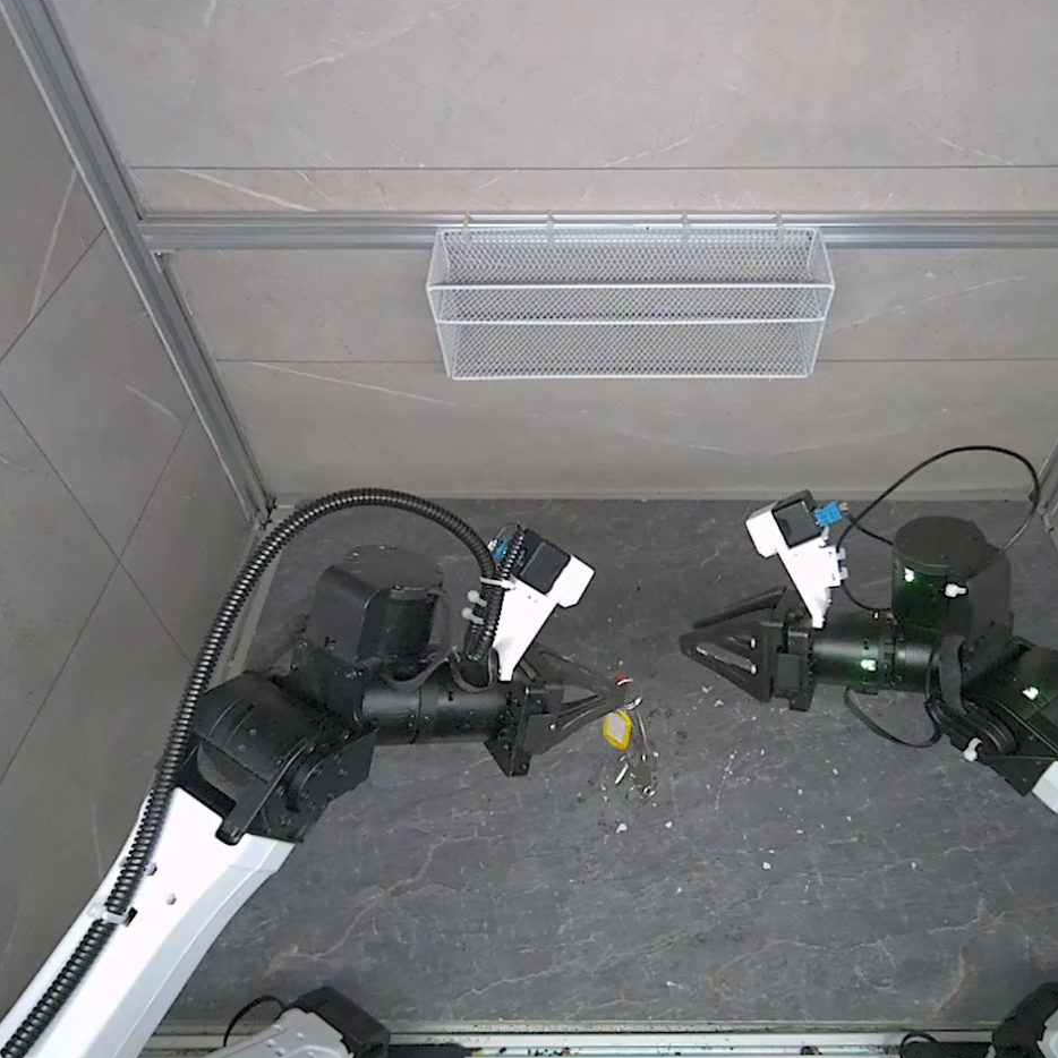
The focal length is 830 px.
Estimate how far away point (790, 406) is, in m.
1.145
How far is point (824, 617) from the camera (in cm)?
59.6
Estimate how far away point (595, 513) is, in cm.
121.2
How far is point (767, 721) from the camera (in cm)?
100.0
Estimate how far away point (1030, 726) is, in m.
0.494
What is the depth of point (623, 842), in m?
0.901
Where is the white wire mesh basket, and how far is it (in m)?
(681, 313), 0.900 m
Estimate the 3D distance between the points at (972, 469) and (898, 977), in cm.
73.9
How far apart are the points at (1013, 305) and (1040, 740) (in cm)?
72.4
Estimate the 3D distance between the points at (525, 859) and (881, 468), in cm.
76.5
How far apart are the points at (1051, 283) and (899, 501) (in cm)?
35.0
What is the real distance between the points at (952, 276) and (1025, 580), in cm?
43.0
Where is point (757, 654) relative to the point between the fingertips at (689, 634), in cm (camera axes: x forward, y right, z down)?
-4.9, 4.5, 1.0
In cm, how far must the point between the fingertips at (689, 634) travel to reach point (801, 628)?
11.0
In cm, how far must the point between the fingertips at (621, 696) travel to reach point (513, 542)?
15.5
